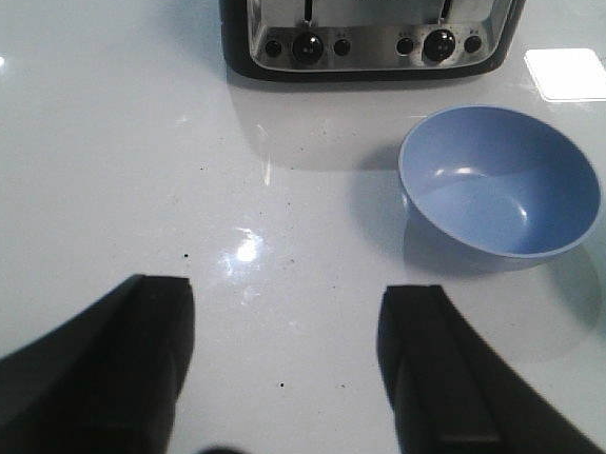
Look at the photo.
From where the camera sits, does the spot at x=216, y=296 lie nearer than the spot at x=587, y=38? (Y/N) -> Y.
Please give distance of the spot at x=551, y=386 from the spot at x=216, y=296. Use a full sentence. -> The Euclidean distance from the spot at x=551, y=386 to the spot at x=216, y=296 measures 22.1cm.
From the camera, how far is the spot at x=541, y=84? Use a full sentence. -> The estimated depth of the spot at x=541, y=84 from the camera is 49.2cm.
